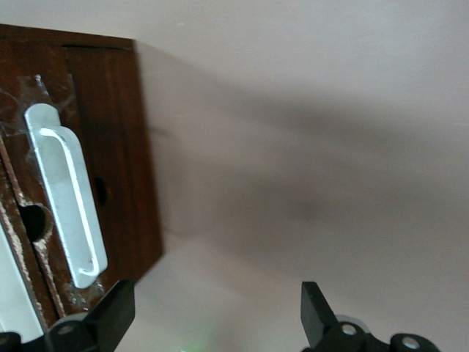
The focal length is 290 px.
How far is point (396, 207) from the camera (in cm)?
34.2
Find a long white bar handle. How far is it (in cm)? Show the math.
Pixel: (66, 195)
Opposite edges: (45, 104), (94, 280)
Span in pixels = sqrt((94 - 45)**2 + (280 - 104)**2) = 183 px
Actual span ~ 20.8 cm
Distance = focal length * actual span / span in pixels = 290 * 20.8 / 183 = 33.0 cm
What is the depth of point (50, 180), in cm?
28.8
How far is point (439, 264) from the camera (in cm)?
35.1
